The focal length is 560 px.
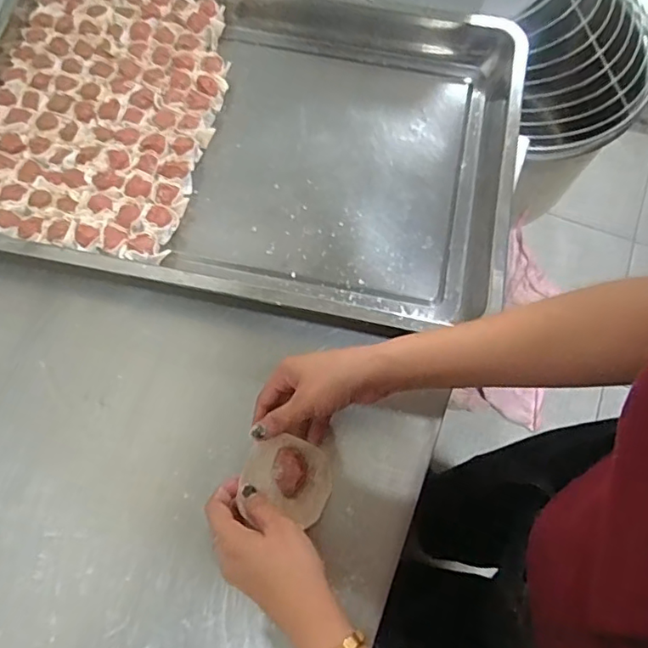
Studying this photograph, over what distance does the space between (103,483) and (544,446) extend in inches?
34.76

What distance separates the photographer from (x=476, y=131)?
24.67 inches

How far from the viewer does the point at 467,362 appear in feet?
1.353

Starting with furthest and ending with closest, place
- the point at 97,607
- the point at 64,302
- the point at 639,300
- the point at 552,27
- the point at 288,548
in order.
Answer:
the point at 552,27 > the point at 64,302 > the point at 97,607 > the point at 288,548 > the point at 639,300

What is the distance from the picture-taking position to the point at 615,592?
0.213 meters

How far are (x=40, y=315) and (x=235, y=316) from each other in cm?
19.4

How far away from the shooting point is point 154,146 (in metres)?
0.581

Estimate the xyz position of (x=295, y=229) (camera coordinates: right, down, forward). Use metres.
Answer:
(-0.030, -0.099, 0.585)

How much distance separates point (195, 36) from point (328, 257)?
1.006ft

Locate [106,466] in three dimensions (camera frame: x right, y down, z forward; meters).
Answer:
(-0.195, 0.127, 0.504)

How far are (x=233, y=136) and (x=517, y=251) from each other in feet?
3.240

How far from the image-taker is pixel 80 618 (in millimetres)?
463

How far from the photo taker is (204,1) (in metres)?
0.634

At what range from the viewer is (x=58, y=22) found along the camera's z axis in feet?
2.073

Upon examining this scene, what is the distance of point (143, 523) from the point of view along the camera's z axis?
1.610 ft

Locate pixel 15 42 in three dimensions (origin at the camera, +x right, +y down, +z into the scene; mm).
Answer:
(-352, -322, 626)

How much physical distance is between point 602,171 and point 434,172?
3.486 ft

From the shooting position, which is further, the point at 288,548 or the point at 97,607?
the point at 97,607

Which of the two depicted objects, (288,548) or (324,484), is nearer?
(288,548)

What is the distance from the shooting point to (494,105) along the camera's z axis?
64.4 cm

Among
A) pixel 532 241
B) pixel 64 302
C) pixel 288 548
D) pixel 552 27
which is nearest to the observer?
pixel 288 548

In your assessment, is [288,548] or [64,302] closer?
[288,548]

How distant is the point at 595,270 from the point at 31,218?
130.9 cm
